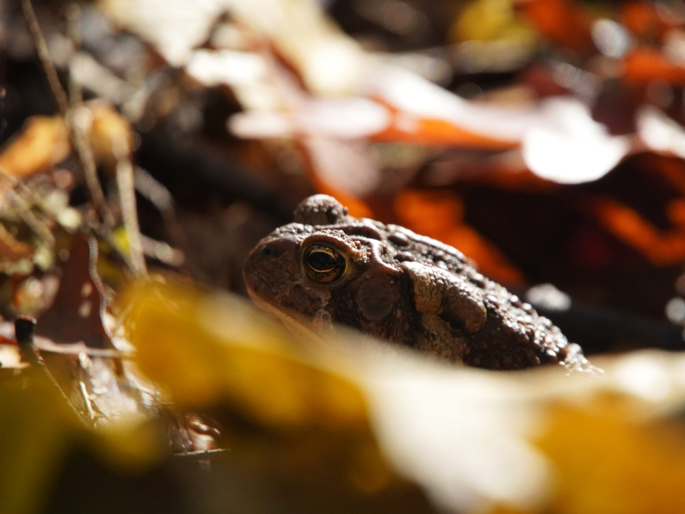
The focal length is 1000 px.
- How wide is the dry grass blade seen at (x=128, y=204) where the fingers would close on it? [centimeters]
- ~0.3 cm
